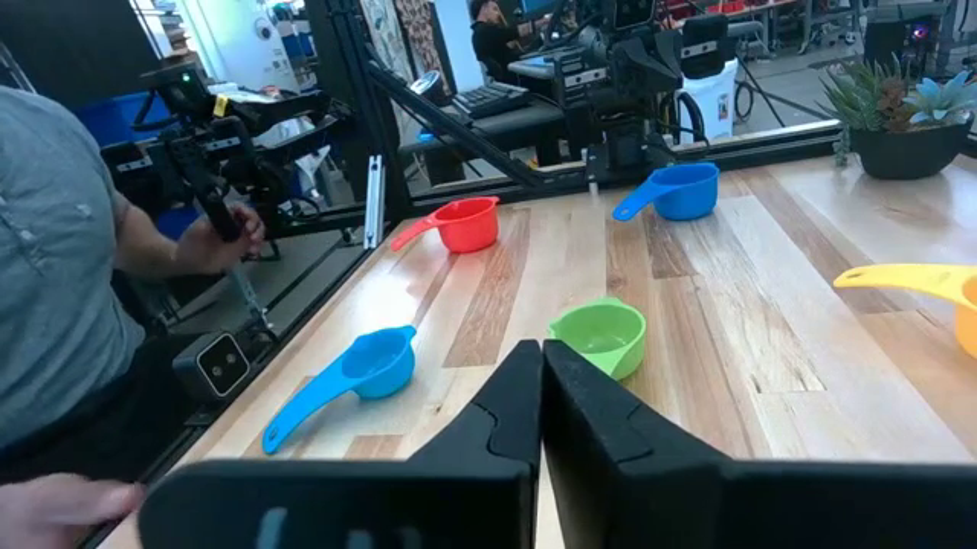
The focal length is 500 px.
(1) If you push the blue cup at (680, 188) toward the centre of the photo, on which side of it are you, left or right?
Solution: Right
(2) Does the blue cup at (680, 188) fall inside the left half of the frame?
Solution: No
